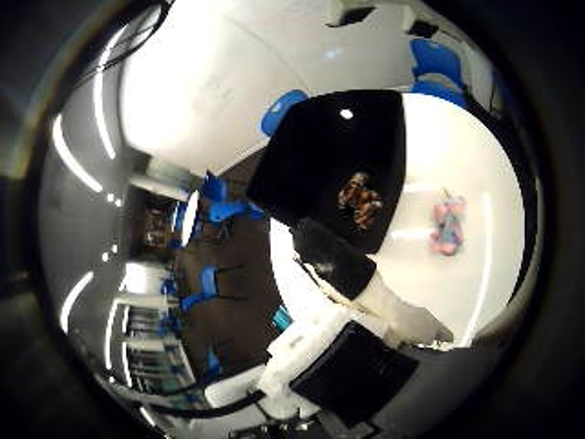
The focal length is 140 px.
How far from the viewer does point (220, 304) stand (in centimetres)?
215.2

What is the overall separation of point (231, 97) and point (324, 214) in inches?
89.18

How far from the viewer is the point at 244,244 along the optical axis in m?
2.155

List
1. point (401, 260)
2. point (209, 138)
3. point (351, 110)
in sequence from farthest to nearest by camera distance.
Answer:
point (209, 138)
point (401, 260)
point (351, 110)

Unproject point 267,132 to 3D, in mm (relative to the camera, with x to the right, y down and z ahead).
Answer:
(-172, -643, 948)

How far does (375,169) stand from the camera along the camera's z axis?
0.387 m

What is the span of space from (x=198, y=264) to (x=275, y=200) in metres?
4.114

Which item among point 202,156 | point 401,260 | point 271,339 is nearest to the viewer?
point 401,260

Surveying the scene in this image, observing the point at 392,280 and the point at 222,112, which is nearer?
the point at 392,280

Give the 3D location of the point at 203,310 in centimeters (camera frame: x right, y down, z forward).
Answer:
(-209.5, 228.7, 254.4)

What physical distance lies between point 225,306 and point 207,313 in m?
1.030

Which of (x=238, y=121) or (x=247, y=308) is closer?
(x=247, y=308)

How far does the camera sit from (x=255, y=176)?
32.5cm

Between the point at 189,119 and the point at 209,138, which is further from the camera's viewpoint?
the point at 209,138

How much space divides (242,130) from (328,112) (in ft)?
8.359

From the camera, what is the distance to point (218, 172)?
151.01 inches

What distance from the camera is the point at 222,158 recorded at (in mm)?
3092

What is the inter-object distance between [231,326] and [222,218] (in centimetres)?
217.8

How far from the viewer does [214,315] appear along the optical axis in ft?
7.223

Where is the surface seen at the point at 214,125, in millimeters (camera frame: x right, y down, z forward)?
(-1397, -1683, 2040)

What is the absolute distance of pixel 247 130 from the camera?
223.1 centimetres

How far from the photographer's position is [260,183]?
13.34 inches

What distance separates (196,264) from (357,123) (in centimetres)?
452.9
